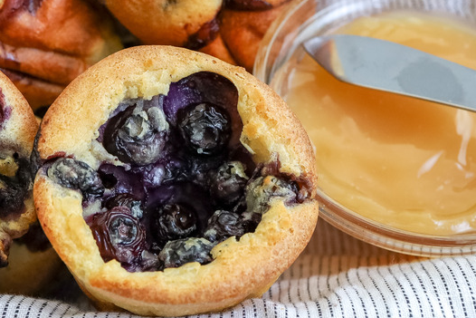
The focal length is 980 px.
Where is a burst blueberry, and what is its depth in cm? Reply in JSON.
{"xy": [204, 128], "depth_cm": 23.3}
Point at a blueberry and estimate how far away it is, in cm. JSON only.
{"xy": [137, 135], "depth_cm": 22.7}
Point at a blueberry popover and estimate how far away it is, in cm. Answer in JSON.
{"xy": [174, 181], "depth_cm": 23.8}
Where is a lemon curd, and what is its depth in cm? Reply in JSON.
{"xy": [427, 135], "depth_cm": 27.3}
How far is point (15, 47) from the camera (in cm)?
26.9
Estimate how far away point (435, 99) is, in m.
0.270
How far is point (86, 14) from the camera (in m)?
0.277
